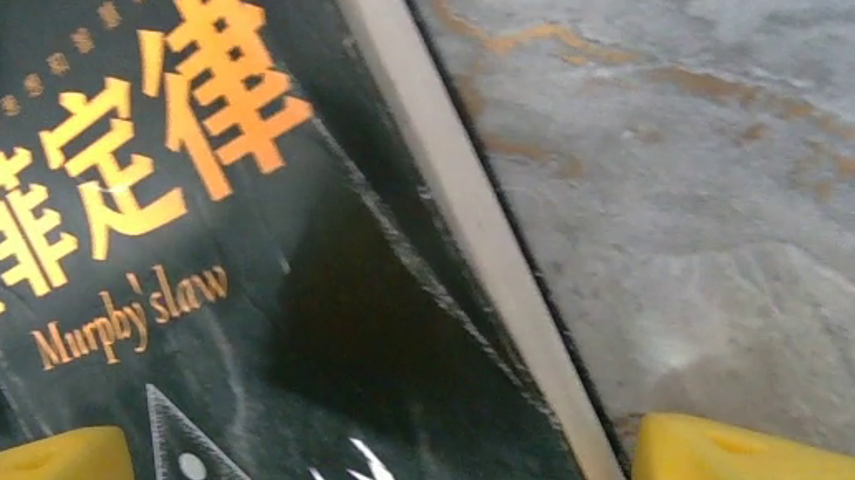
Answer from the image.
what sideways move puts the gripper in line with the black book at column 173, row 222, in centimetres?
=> 3.8 left
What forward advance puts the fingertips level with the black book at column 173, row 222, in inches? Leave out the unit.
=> 1.4
